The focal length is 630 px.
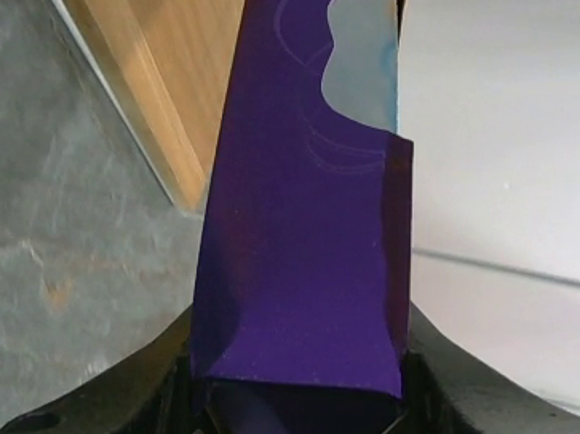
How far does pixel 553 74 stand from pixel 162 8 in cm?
30.1

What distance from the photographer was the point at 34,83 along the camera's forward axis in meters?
0.201

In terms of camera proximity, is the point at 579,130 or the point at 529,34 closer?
the point at 529,34

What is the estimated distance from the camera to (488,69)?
44.8 cm

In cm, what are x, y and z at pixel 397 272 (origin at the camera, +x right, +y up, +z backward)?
(1.8, -0.9, -10.7)

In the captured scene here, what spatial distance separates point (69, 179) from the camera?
0.230 meters

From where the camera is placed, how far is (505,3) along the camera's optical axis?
15.59 inches

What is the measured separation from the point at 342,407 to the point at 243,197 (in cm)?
4.1

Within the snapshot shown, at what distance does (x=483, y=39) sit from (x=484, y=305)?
456mm

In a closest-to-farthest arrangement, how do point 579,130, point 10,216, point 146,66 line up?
point 10,216, point 146,66, point 579,130

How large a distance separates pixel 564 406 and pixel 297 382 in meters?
1.103

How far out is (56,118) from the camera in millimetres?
215

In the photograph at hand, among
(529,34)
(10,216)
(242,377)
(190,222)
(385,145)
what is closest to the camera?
(242,377)

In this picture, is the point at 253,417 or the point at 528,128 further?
the point at 528,128

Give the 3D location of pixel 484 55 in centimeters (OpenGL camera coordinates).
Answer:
(13.7, 11.4, -43.7)

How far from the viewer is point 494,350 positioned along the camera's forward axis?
3.038ft

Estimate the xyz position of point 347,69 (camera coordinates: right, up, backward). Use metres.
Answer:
(0.012, 0.030, -0.128)

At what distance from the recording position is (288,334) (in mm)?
101

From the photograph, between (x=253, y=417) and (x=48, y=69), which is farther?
(x=48, y=69)

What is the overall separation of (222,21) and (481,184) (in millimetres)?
341

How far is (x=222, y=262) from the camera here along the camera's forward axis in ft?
0.354

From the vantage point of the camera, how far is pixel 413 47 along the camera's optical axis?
17.74 inches

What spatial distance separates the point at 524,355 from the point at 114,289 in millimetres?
778
